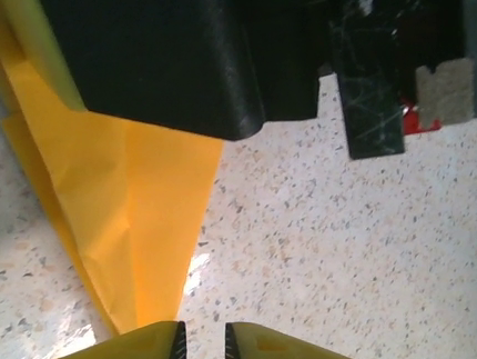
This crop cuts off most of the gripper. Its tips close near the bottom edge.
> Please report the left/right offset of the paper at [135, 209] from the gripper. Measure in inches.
left: 0.9 inches
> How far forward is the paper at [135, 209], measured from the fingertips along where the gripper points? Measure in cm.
5.8 centimetres
